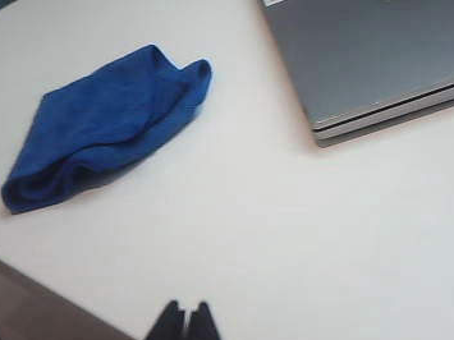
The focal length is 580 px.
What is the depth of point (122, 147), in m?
0.426
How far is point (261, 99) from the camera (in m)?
0.453
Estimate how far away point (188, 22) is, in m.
0.649
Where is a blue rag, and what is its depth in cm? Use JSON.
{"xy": [99, 124], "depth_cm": 45.9}
